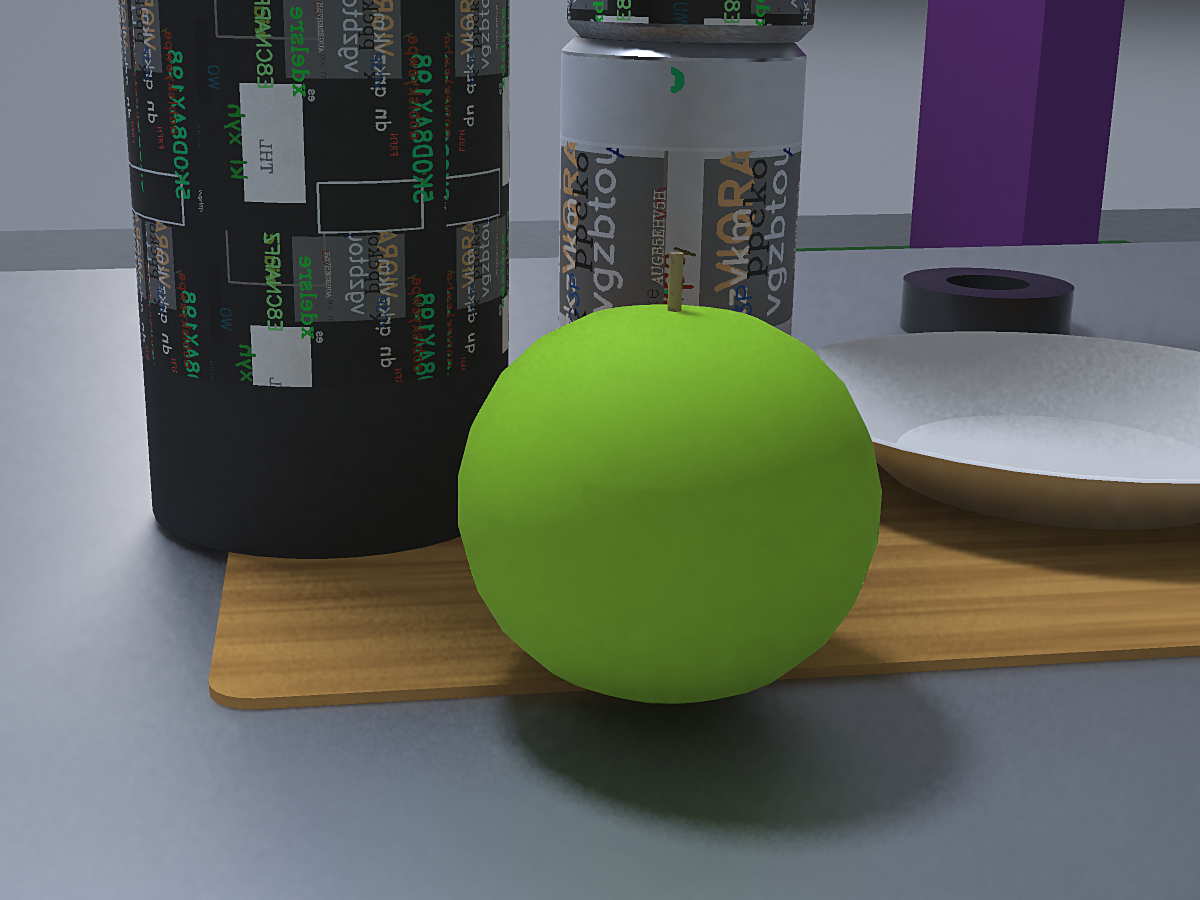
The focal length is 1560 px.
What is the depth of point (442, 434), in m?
0.356
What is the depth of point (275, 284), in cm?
33.3
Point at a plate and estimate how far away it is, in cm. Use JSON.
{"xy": [1033, 424], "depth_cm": 45.8}
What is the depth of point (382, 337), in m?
0.341
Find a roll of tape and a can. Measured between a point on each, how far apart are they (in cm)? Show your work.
Roll of tape: pixel (985, 308), depth ≈ 57.9 cm
Can: pixel (679, 175), depth ≈ 44.7 cm
Difference in the image plane ≈ 12.3 cm
Depth difference = 57.9 - 44.7 = 13.2 cm
Distance = √(difference in the image plane² + depth difference²) = √(12.3² + 13.2²) = 18.0 cm
